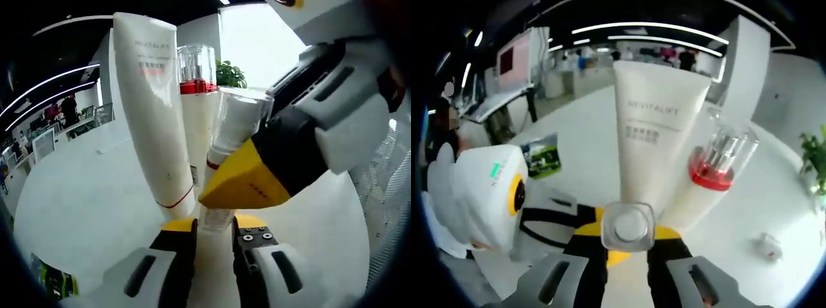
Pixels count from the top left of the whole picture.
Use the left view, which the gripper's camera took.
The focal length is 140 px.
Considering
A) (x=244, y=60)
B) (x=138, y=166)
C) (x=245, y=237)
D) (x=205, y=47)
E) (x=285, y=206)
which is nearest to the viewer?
(x=245, y=237)

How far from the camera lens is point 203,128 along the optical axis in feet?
0.405

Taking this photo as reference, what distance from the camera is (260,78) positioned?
77.10 inches

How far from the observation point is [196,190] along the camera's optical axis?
155 millimetres

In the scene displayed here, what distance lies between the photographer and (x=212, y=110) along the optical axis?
0.124 m

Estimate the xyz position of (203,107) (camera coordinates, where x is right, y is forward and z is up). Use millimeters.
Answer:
(-3, 115, 41)

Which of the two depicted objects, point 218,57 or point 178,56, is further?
point 218,57

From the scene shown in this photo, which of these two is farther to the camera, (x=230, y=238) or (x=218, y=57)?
(x=218, y=57)

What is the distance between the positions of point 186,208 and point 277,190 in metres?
0.095

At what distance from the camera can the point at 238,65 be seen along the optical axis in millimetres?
2019

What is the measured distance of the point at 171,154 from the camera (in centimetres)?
8.8

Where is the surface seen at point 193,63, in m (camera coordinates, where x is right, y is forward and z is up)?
(-0.013, 0.106, 0.086)

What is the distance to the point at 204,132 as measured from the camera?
0.411ft

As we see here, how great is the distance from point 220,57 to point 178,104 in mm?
2646

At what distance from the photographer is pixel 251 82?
2077mm

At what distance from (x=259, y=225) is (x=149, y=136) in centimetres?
9.6

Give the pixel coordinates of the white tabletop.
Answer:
(83, 192)

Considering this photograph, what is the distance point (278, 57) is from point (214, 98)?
2461mm

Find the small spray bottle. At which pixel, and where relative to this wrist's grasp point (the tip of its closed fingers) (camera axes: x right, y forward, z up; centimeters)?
(232, 138), offset (1.4, -6.1, 5.8)
